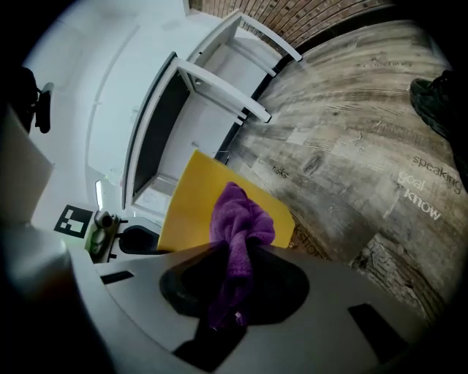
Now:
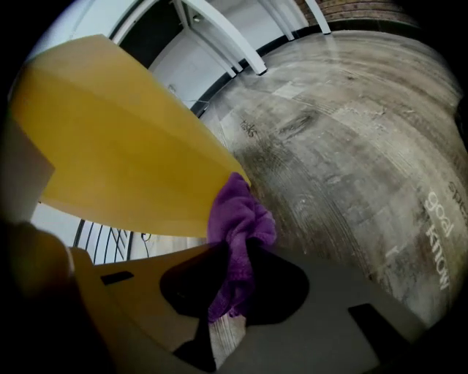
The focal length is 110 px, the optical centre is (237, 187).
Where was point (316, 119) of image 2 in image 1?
[323, 157]
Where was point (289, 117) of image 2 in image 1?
[306, 159]
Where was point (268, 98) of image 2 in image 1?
[285, 146]
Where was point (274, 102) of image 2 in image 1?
[291, 149]
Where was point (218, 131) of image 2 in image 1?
[253, 177]
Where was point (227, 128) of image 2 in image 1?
[261, 173]
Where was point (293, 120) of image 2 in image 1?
[309, 161]
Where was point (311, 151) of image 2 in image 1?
[326, 179]
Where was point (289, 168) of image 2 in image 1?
[318, 192]
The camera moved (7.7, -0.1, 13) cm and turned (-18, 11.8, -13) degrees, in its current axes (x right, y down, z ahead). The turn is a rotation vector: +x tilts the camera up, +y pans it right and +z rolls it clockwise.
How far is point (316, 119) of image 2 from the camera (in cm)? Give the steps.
In image 1: (323, 157)
Lens distortion: too large to triangulate
Estimated depth ≈ 14.9 cm
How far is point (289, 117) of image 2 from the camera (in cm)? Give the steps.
In image 1: (306, 159)
Lens distortion: too large to triangulate
Estimated depth ≈ 19.3 cm
